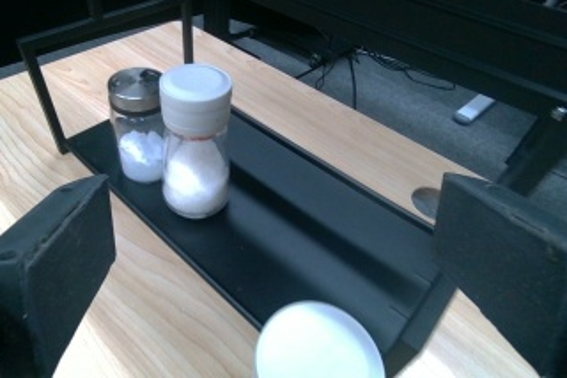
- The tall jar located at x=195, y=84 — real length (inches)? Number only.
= 5.4
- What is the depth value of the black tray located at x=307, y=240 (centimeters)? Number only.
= 35.9
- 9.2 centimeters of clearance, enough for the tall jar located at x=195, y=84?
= Yes.
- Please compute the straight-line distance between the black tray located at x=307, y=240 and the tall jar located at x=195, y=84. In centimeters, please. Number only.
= 17.7
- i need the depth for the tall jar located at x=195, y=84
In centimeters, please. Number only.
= 29.1
